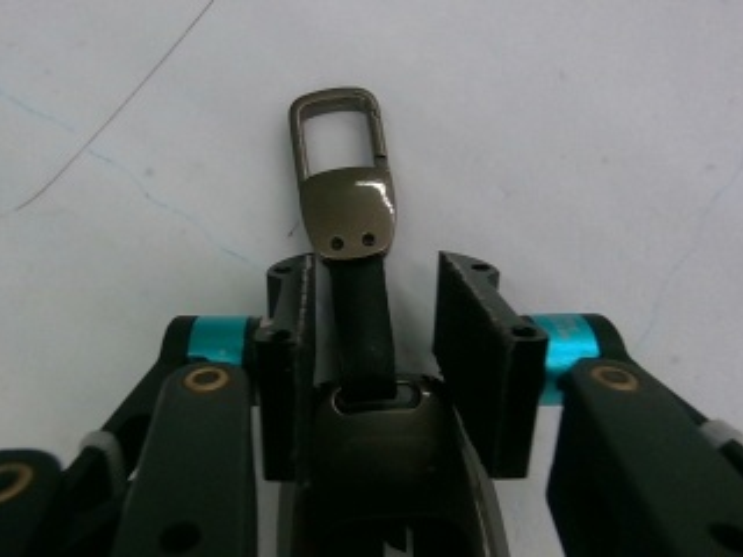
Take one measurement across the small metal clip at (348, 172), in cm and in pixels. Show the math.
True size ≈ 2.0 cm
Opposite edges: (297, 181), (387, 167)
Size in the image = √((387 - 297)² + (181 - 167)²) = 91 px
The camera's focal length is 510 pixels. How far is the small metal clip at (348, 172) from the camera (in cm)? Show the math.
Depth = focal length · true size / size in the image = 510 · 2.0 / 91 = 11.2 cm
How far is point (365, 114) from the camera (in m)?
0.117
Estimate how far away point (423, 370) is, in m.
0.107
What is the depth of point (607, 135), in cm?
11.6
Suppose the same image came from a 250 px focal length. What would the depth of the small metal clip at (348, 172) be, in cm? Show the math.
Depth = focal length · true size / size in the image = 250 · 2.0 / 91 = 5.5 cm
